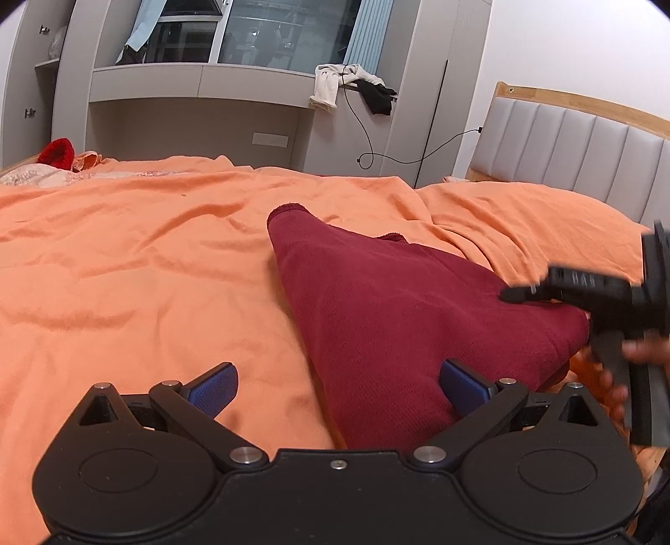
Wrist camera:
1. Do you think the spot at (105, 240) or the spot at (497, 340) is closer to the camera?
spot at (497, 340)
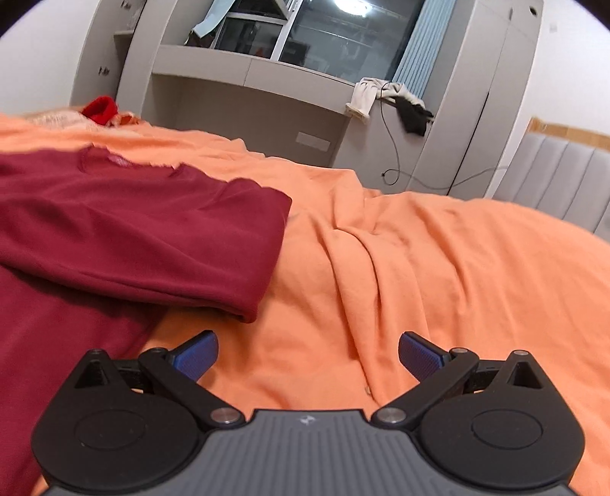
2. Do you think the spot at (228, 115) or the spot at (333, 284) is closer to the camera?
spot at (333, 284)
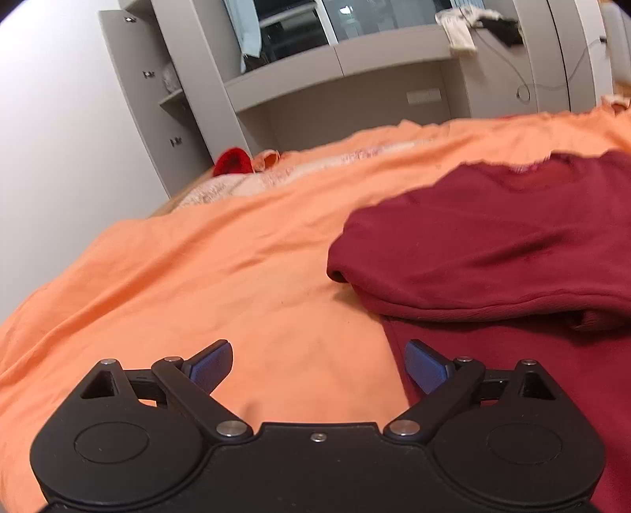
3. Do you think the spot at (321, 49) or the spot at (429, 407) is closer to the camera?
spot at (429, 407)
